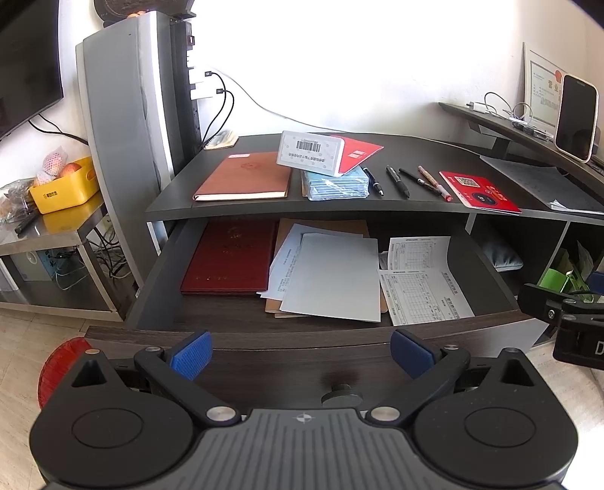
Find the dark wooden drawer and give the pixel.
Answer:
(242, 340)

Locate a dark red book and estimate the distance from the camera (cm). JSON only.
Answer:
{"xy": [230, 258], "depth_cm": 50.6}

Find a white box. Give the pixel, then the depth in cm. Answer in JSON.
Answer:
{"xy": [310, 152], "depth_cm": 39.7}

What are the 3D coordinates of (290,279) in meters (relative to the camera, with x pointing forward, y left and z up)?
(0.477, 0.027, -0.021)

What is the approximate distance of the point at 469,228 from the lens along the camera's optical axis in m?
0.505

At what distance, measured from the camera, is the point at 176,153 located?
0.646 metres

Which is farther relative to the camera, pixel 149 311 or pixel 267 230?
pixel 267 230

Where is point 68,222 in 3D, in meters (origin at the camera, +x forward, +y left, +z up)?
(0.651, 0.757, 0.141)

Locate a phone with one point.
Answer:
[576,117]

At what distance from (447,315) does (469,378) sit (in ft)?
1.299

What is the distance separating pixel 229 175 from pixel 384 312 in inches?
13.66

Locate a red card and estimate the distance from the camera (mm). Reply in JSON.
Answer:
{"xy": [479, 192], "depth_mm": 490}

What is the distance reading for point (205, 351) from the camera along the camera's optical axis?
0.118 meters

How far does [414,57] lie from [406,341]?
2.884 ft

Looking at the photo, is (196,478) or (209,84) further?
(209,84)

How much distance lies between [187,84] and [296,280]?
1.904 feet

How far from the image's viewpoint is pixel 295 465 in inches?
1.76

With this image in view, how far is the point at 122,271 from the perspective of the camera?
103.4 centimetres

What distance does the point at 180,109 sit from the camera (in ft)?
1.986

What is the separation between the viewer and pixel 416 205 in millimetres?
429

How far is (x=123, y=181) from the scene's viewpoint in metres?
0.633

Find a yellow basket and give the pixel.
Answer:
(66, 185)

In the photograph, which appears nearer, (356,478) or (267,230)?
(356,478)
